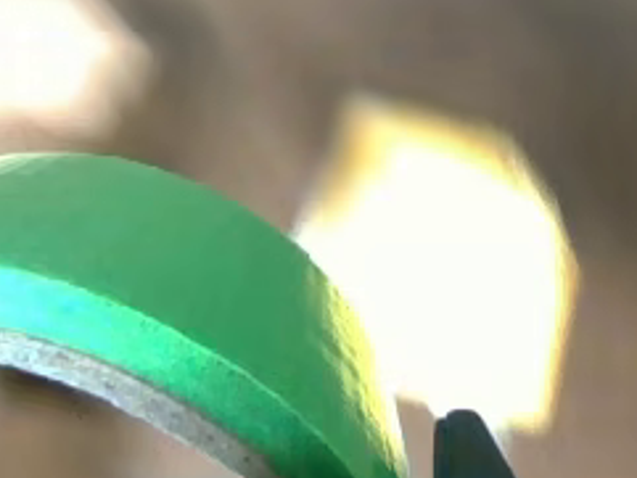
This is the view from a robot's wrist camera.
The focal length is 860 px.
How far would I have to move to get from point (532, 72) to point (593, 410) in a straight line?
[A] 17.8 cm
[B] 38.2 cm
[C] 12.2 cm
[D] 26.1 cm
C
Depth-wise, point (162, 299) or point (62, 437): which comes first?
[A] point (162, 299)
[B] point (62, 437)
A
From this vantage point, how far off is point (315, 38)?
[A] 31.7 cm
[B] 19.7 cm
[C] 51.1 cm
A
Length of the straight line joining point (162, 299) and point (315, 38)?
[A] 17.4 cm
[B] 26.3 cm
[C] 11.5 cm
[D] 7.6 cm
B
Looking at this photo, what's the depth of point (627, 33)?
[A] 62.7 cm
[B] 127.9 cm
[C] 15.1 cm
[D] 30.7 cm
D
Is point (144, 146) less than 20 cm away from where the picture was taken?
[A] Yes
[B] No
B
